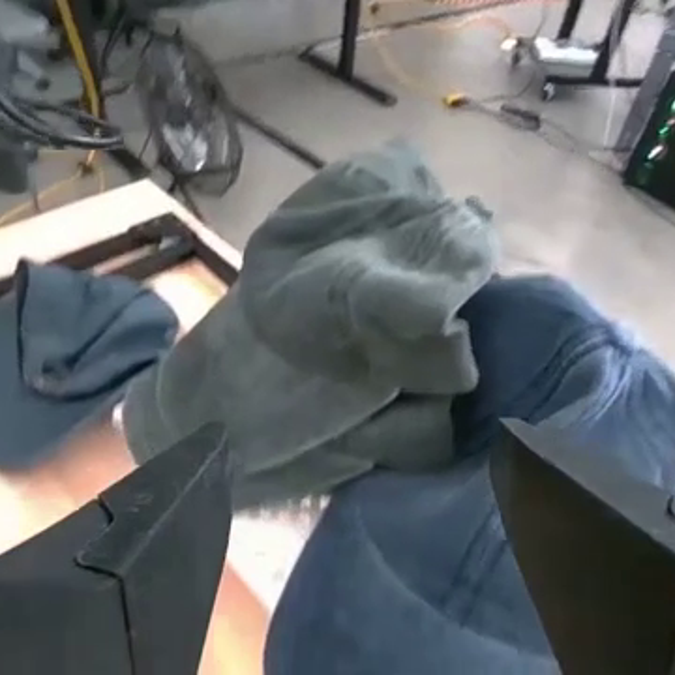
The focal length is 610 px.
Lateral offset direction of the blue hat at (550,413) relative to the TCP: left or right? right
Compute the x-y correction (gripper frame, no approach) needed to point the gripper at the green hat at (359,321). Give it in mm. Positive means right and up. 8, -30
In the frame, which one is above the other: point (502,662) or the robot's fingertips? the robot's fingertips
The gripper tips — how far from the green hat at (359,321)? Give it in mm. 153
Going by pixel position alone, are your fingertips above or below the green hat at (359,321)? below
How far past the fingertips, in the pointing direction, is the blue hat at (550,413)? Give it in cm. 12.8
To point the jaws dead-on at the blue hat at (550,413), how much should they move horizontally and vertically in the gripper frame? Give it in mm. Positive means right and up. 87, -62
